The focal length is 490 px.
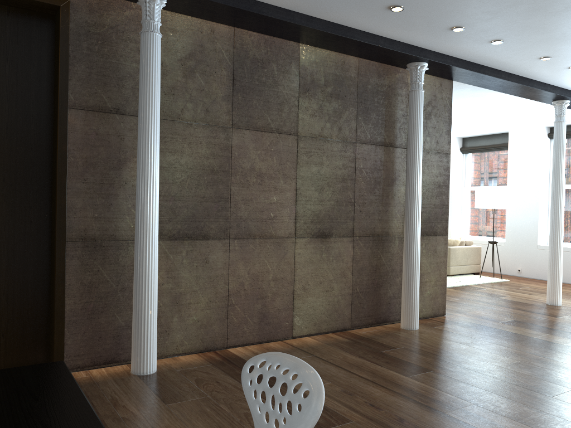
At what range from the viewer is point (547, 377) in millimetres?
3933

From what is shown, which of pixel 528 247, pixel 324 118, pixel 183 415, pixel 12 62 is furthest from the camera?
pixel 528 247

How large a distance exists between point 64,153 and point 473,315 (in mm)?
5039

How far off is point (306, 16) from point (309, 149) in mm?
1243

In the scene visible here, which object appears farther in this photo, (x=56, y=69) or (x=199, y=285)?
(x=199, y=285)

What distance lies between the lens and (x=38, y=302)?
384 cm

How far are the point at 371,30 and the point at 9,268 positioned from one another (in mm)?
3738

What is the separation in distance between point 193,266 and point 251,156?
1.13 meters

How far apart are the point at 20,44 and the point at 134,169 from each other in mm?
1228

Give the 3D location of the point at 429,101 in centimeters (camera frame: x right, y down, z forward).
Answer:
(170, -134, 586)

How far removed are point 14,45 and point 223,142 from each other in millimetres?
1755

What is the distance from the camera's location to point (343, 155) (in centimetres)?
517

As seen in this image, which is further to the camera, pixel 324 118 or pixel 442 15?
pixel 324 118

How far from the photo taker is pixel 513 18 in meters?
4.31

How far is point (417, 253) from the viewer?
5.37m

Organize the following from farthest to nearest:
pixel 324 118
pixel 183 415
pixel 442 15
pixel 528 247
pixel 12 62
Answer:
pixel 528 247, pixel 324 118, pixel 442 15, pixel 12 62, pixel 183 415

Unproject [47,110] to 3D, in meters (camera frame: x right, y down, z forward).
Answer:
(-1.85, -0.80, 3.84)

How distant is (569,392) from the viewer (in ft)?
11.9

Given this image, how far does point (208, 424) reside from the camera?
2.94 meters

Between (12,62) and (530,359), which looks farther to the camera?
(530,359)

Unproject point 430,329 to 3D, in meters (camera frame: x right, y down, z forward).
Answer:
(1.58, 1.27, 5.41)

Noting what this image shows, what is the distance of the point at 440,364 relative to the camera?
4191 mm

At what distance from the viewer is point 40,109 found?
3.81m
